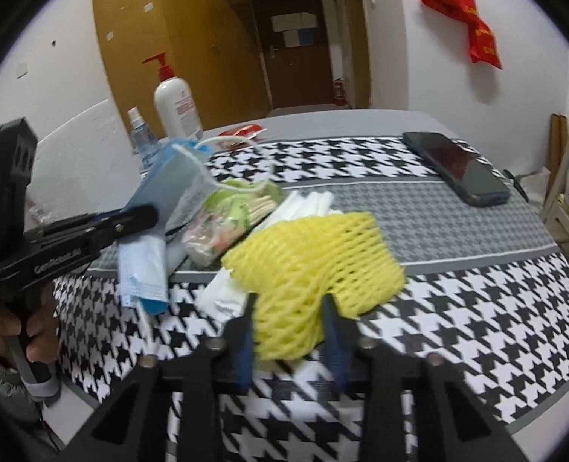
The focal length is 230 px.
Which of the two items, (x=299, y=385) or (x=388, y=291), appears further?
(x=388, y=291)

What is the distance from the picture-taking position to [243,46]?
6.821 ft

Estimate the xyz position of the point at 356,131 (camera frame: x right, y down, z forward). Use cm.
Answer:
(11.1, -15.7, 32.4)

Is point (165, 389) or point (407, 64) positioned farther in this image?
point (407, 64)

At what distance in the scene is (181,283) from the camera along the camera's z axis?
0.541 ft

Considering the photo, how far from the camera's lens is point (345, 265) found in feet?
0.423

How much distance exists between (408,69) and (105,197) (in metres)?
1.312

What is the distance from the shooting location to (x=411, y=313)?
0.116m

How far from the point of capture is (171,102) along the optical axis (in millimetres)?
282

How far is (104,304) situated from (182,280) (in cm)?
9.4

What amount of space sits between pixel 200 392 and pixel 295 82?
12.824ft

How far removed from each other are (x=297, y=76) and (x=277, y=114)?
0.755 metres

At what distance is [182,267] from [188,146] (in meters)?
0.097

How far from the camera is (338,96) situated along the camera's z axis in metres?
3.026

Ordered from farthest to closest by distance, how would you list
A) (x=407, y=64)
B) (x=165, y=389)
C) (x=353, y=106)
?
(x=353, y=106), (x=407, y=64), (x=165, y=389)

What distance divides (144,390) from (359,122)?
0.426 m

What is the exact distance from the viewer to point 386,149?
0.878ft

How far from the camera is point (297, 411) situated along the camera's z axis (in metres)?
0.089

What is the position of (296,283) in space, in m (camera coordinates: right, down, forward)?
(0.006, 0.026, 0.112)

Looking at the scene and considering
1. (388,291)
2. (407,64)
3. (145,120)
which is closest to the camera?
(388,291)

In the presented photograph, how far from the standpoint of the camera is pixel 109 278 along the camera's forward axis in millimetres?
183

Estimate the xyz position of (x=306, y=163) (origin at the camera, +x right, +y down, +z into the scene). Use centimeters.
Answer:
(2.6, -8.0, 26.5)

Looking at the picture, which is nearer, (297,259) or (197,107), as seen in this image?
(297,259)
